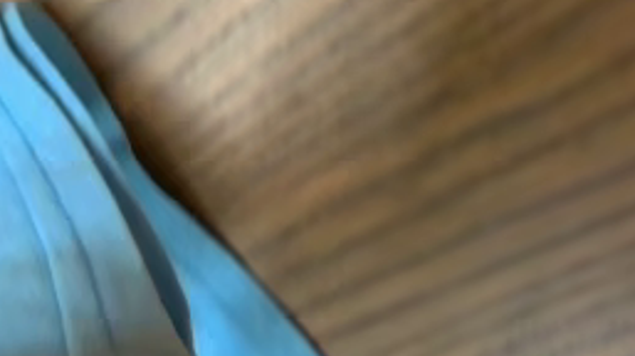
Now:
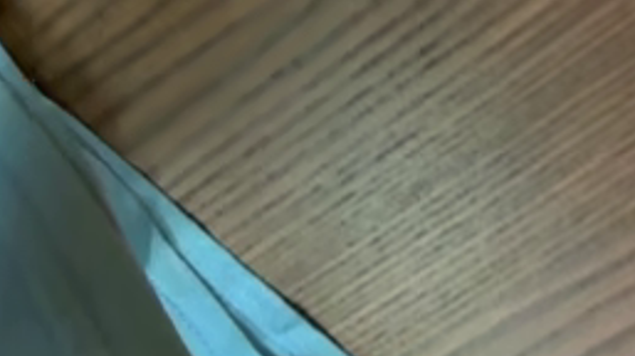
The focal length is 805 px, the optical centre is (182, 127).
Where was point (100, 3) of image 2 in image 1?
[423, 349]
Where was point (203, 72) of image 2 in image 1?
out of view
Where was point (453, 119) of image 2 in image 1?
out of view
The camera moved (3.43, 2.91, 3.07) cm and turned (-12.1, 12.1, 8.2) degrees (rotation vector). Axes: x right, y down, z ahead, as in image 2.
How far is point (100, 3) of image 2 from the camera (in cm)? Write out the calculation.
Match in image 1: (423, 349)
Lens distortion: small
Corrected for the turn = (423, 349) rotated by (12.1, -12.1, -8.2) degrees = (257, 146)
Disparity in x = 257 - 100 = 157 px
Pixels from centre = 257 - 182 = 75 px
Depth = (focal length * move right - pixels from centre * move ahead) / disparity = (805 * 3.43 - 75 * 3.07) / 157 = (2761.15 - 230.25) / 157 = 2530.9 / 157 = 16.1 cm
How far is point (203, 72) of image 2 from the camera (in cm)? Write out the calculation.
Match in image 1: out of view, so can't triangulate
Depth ~ 16.5 cm
